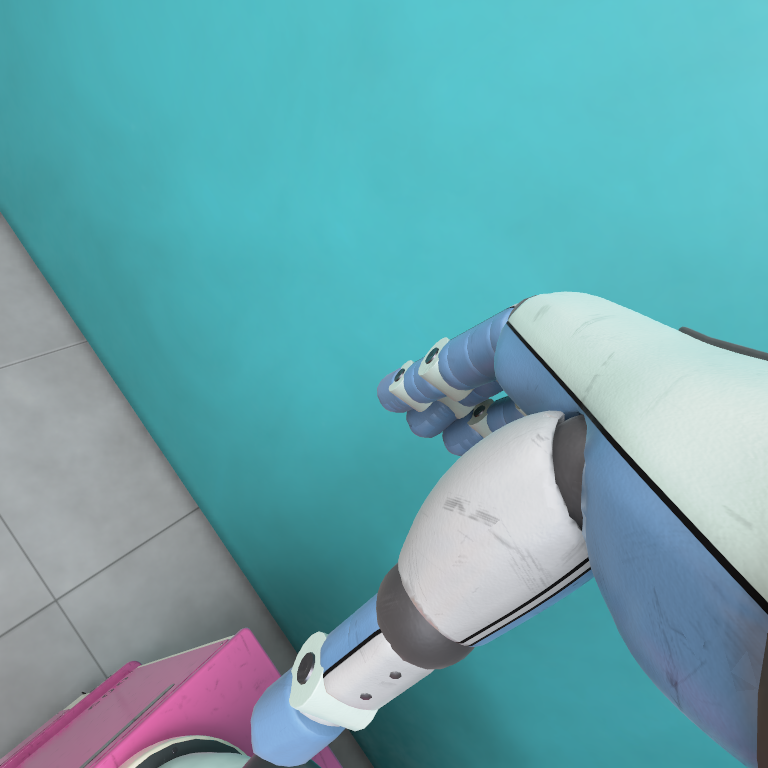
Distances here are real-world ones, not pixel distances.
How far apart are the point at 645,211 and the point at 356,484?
641 mm

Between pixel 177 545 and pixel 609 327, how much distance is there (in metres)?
1.357

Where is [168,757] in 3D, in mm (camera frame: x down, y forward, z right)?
(366, 535, -211)

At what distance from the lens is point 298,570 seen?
120.1cm

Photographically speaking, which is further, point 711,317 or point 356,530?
point 356,530

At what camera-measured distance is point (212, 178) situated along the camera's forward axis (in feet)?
3.007

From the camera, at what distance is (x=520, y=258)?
2.200ft

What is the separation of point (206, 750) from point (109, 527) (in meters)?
0.778

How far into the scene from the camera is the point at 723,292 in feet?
1.850

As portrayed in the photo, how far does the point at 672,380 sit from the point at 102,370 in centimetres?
148.4

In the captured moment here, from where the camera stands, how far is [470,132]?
650mm

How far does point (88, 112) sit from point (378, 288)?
707 millimetres

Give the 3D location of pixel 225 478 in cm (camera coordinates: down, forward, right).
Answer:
(21.3, 123.3, -35.8)

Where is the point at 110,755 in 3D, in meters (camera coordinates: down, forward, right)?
(0.369, 0.543, -0.272)

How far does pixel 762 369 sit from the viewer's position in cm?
6.4

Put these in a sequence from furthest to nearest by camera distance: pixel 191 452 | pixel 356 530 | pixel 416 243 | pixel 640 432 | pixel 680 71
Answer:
pixel 191 452, pixel 356 530, pixel 416 243, pixel 680 71, pixel 640 432

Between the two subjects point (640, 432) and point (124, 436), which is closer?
point (640, 432)

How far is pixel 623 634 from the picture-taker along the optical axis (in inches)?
2.58

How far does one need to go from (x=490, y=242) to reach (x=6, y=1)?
1.094m

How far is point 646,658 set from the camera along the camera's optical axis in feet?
0.199

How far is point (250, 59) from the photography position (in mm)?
788

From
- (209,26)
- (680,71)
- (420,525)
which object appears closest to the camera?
(420,525)

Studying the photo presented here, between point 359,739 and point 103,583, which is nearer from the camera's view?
point 103,583
